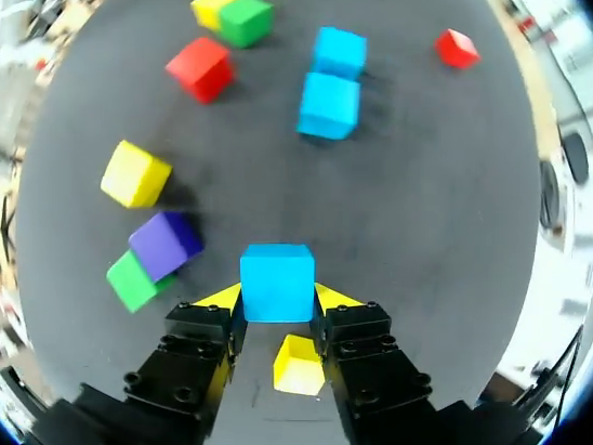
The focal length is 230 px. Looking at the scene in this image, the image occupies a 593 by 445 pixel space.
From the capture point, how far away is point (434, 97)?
0.499ft

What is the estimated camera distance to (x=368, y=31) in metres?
0.144

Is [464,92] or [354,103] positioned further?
[464,92]

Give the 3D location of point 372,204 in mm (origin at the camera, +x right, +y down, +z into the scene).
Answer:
(52, -12, 150)

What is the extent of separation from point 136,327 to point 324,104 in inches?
8.29

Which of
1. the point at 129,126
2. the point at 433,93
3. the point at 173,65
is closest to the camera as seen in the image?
the point at 173,65

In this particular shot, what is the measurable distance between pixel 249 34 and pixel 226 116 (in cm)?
6.9

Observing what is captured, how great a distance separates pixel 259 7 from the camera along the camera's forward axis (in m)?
0.107

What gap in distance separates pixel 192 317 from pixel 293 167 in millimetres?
109

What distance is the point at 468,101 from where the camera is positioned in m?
0.156

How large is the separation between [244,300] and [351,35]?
0.564 ft

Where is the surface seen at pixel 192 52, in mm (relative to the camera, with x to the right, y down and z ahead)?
(-66, -108, 105)

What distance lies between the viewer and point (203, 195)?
140 millimetres

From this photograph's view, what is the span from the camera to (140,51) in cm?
12.6

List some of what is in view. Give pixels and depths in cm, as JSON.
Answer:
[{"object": "blue cube", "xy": [277, 274], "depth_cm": 8.9}]

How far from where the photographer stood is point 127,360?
5.37 inches

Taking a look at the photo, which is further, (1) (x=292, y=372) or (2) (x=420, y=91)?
(2) (x=420, y=91)

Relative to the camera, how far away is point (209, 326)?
62 millimetres
